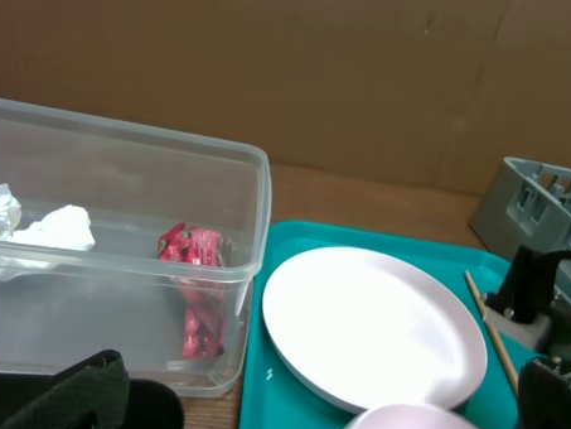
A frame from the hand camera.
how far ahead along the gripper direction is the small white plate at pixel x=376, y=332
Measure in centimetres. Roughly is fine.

20 centimetres

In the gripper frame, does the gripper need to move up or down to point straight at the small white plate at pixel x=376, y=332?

down

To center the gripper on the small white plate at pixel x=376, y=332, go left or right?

right

